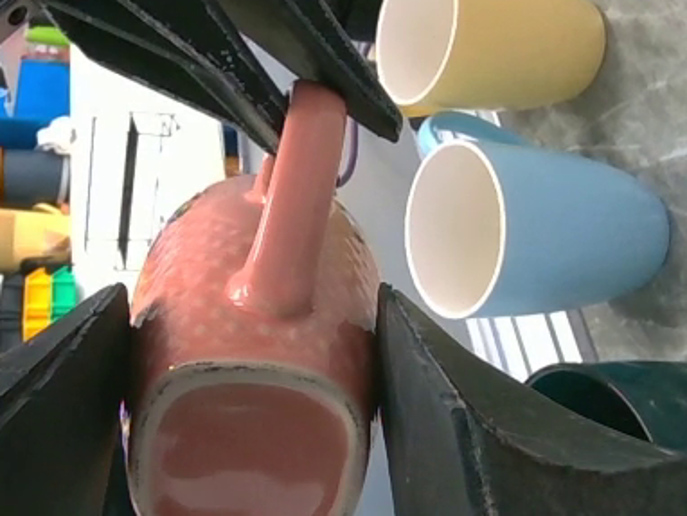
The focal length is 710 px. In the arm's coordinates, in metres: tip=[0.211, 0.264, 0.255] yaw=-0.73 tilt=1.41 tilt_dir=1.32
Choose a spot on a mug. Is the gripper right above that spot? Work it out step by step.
Mug: at (520, 231)
Where the gripper would land: (250, 301)
Offset right in the picture ≈ -0.096 m (as if seen from straight overhead; perspective puts the point's pixel right of the landing spot)
Offset up in the picture ≈ 0.039 m
Picture right, in the arm's axes = (cos(yaw), sin(yaw)) = (cos(-0.73), sin(-0.73)) = (0.745, -0.667)
Picture up, in the arm's axes = (-sin(yaw), cos(yaw)) = (0.667, 0.745)
Move = offset right × picture right + offset up × picture up = -0.096 × (0.745, -0.667) + 0.039 × (0.667, 0.745) = (-0.046, 0.093) m
Goal = tip + move = (0.211, 0.264) + (-0.046, 0.093) = (0.165, 0.357) m
Distance to move = √((-0.046)² + 0.093²) = 0.104 m
Lined up (within 0.02 m)? 0.104 ≥ 0.02, so no
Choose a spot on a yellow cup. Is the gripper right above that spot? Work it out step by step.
Yellow cup: at (481, 33)
Where the gripper would land: (250, 301)
Offset right in the picture ≈ -0.123 m (as if seen from straight overhead; perspective puts the point's pixel right of the landing spot)
Offset up in the picture ≈ 0.139 m
Picture right, in the arm's axes = (cos(yaw), sin(yaw)) = (cos(-0.73), sin(-0.73)) = (0.745, -0.667)
Picture up, in the arm's axes = (-sin(yaw), cos(yaw)) = (0.667, 0.745)
Move = offset right × picture right + offset up × picture up = -0.123 × (0.745, -0.667) + 0.139 × (0.667, 0.745) = (0.001, 0.186) m
Goal = tip + move = (0.211, 0.264) + (0.001, 0.186) = (0.212, 0.450) m
Distance to move = √(0.001² + 0.186²) = 0.186 m
Lined up (within 0.02 m)? 0.186 ≥ 0.02, so no
